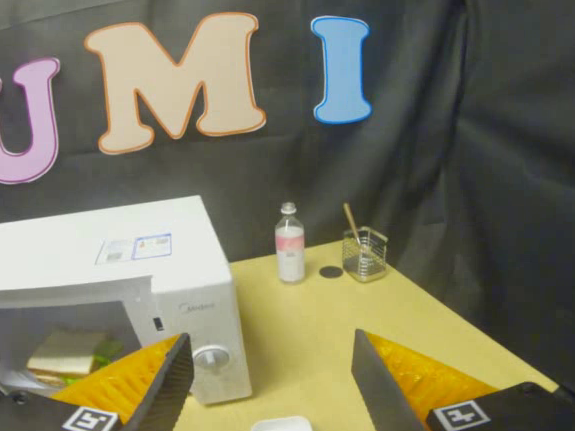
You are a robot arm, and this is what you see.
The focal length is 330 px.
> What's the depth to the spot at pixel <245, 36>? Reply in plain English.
Maybe 22.5 inches.
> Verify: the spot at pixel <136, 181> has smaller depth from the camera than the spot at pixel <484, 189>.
Yep
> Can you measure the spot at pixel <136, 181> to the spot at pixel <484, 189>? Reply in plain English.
Just about 36.5 inches.
